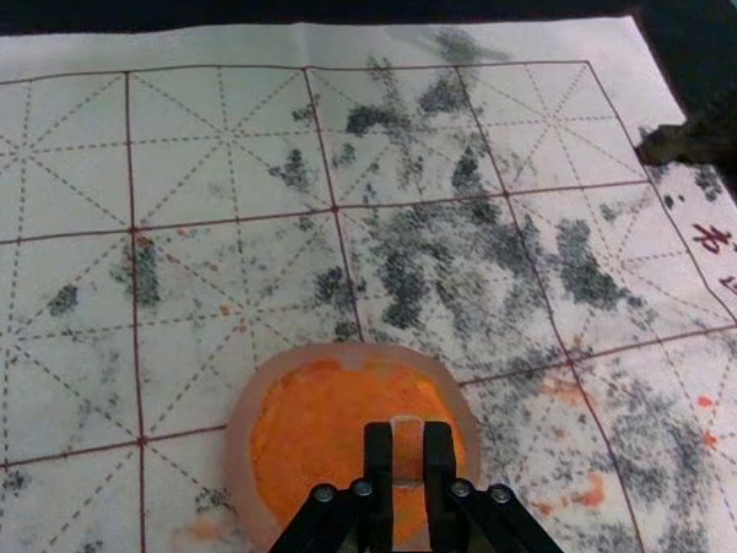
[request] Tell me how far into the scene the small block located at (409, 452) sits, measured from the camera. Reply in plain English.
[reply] I'd estimate 16.1cm.
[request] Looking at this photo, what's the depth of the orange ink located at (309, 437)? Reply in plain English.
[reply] It's about 22.7cm away.
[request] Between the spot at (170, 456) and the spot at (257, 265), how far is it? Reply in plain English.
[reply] approx 9.3cm
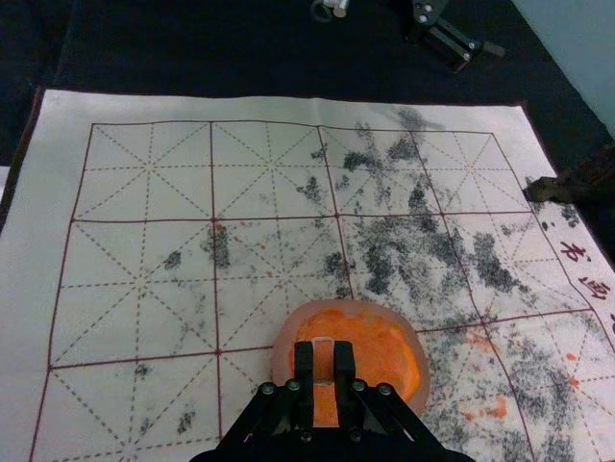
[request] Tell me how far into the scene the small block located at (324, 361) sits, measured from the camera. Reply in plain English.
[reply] I'd estimate 15.2cm.
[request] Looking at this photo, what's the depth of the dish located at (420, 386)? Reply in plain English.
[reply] It's about 23.8cm away.
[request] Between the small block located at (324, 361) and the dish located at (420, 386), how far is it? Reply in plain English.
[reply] approx 11.7cm
